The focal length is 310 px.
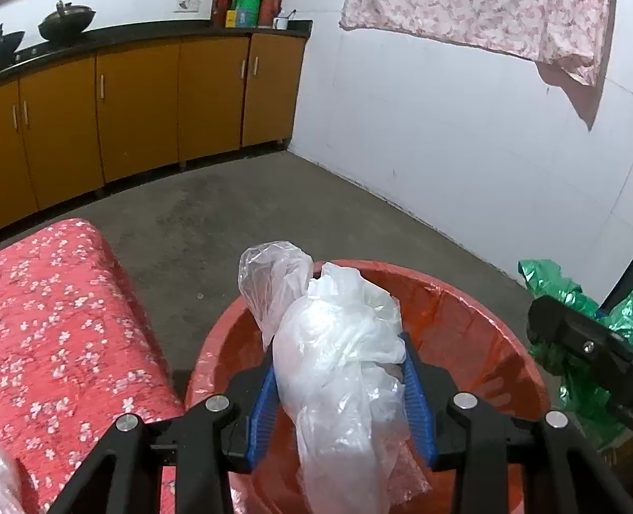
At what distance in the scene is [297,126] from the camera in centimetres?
179.7

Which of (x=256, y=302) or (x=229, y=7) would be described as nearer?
(x=256, y=302)

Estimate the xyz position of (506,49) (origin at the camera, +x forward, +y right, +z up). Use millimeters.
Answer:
(813, 680, 782)

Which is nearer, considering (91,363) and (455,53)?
(91,363)

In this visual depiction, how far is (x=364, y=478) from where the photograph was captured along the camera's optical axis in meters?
0.072

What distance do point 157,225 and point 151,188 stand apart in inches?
13.96

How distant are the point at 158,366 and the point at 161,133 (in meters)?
1.448

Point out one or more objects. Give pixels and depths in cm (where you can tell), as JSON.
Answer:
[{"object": "clear plastic bag", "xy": [339, 381]}, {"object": "red basin", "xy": [476, 309], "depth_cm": 27.2}]

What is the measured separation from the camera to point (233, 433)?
6.4 centimetres

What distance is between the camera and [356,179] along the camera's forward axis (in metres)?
1.612

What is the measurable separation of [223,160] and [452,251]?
4.356 ft

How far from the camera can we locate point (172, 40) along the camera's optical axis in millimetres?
1057

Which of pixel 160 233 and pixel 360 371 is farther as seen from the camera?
pixel 160 233

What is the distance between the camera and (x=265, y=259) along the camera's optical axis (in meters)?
0.117

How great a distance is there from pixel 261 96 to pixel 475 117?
1.118 metres

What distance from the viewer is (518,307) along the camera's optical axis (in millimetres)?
996

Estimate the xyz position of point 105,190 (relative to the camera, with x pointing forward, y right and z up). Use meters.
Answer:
(1.308, -1.081, 0.340)

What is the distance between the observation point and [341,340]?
8.5 cm
